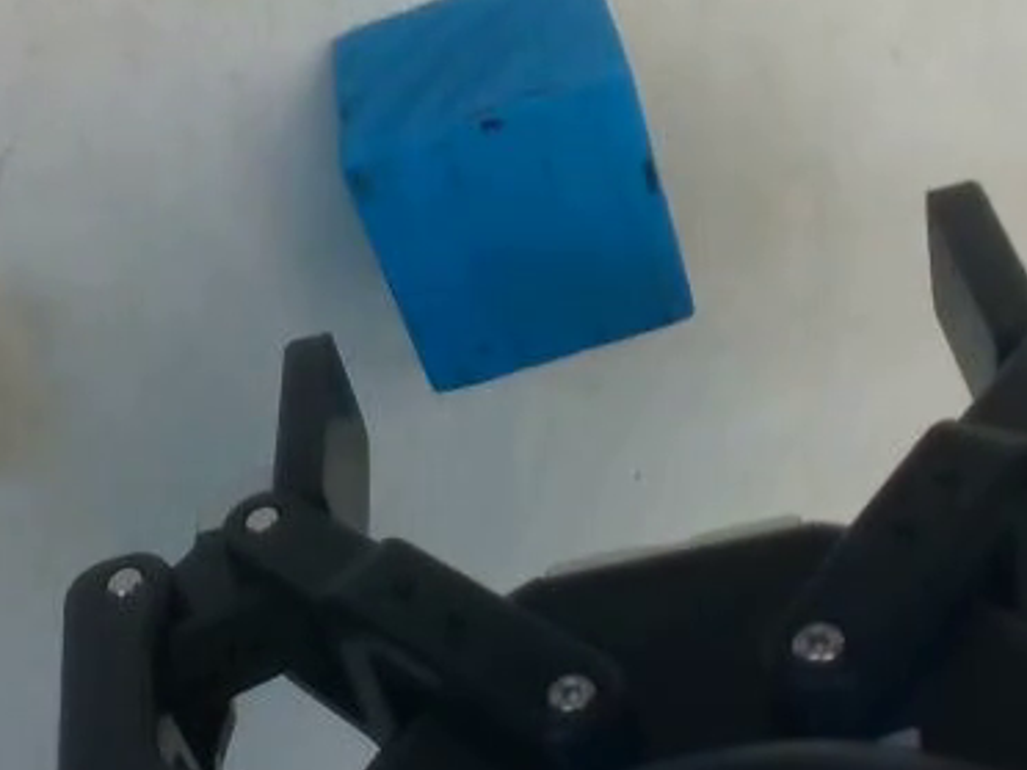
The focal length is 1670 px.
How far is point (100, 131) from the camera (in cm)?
31.9
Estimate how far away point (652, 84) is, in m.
0.319
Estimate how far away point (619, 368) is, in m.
0.360
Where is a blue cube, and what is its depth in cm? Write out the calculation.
Pixel: (509, 166)
Edges: (358, 220), (646, 130)
Apparent size = √((646 - 358)² + (220 - 130)²) = 302 px
Real size ≈ 4.9 cm
Distance = focal length × real size / apparent size = 1670 × 4.9 / 302 = 27.1 cm
